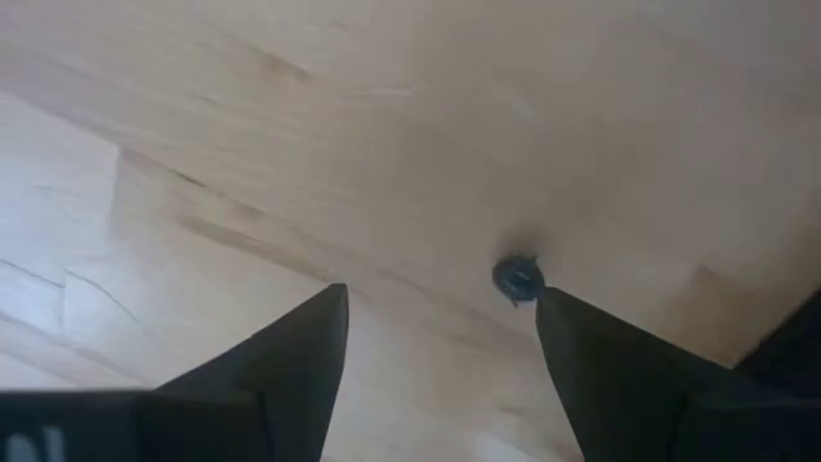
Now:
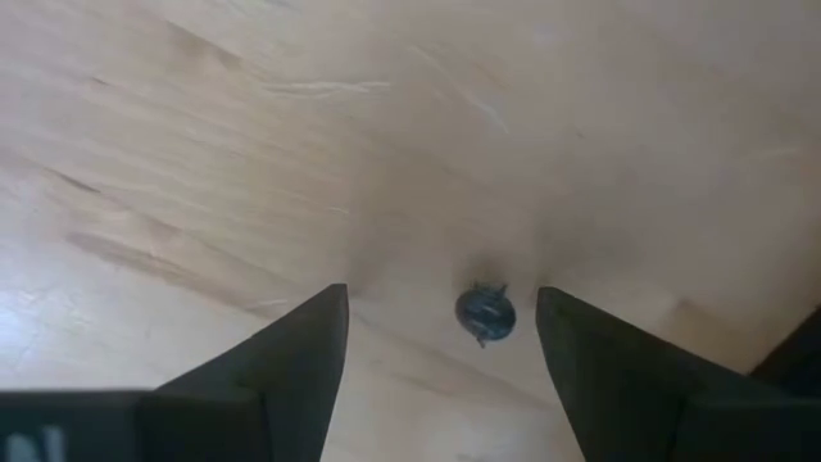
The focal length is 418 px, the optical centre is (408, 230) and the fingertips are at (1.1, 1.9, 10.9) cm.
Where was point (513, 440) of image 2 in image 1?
[542, 392]
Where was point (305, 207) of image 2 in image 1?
[365, 191]
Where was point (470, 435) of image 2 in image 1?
[505, 386]
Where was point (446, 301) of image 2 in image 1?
[485, 269]
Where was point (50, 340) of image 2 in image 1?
[167, 303]
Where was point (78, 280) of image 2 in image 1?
[188, 255]
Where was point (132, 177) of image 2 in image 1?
[229, 172]
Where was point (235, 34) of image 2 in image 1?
[308, 55]
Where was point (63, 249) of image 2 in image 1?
[178, 231]
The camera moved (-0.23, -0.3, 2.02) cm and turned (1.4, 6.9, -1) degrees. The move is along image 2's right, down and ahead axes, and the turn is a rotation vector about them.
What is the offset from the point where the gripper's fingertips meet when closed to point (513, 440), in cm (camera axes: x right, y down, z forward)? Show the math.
Match in image 1: (542, 392)
Lens distortion: small
Without the rotation = (542, 392) rotated by (-1.4, -6.9, 1) degrees = (486, 401)
Disparity in y = 401 - 440 = -39 px
Pixels from centre = 401 - 230 = 171 px
Depth = (focal length × move down - pixels from centre × move ahead) / disparity = (418 × (-0.3) - 171 × 2.02) / (-39) = (-125.4 - 345.42) / (-39) = -470.82 / (-39) = 12.1 cm
Right of the camera = (x - centre x) × depth / focal length = (513 - 408) × 12.1 / 418 = 3.0 cm
Down from the camera = (y - centre y) × depth / focal length = (440 - 230) × 12.1 / 418 = 6.1 cm
Offset = (right, down, depth) - fingertips = (3.0, 6.1, 12.1) - (1.1, 1.9, 10.9) = (1.9, 4.2, 1.2) cm
If I closed now, would that point be between the fingertips? no
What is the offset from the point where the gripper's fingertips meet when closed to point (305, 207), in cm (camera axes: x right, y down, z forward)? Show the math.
Match in image 1: (365, 191)
Lens distortion: small
Without the rotation = (365, 191) rotated by (-1.4, -6.9, 1) degrees = (314, 199)
Disparity in x = 314 - 305 = 9 px, too small to triangulate
Depth ≈ 10.1 cm
Right of the camera = (x - centre x) × depth / focal length = (305 - 408) × 10.1 / 418 = -2.5 cm
Down from the camera = (y - centre y) × depth / focal length = (207 - 230) × 10.1 / 418 = -0.6 cm
Offset = (right, down, depth) - fingertips = (-2.5, -0.6, 10.1) - (1.1, 1.9, 10.9) = (-3.6, -2.5, -0.8) cm
If I closed now, would that point be between the fingertips? no
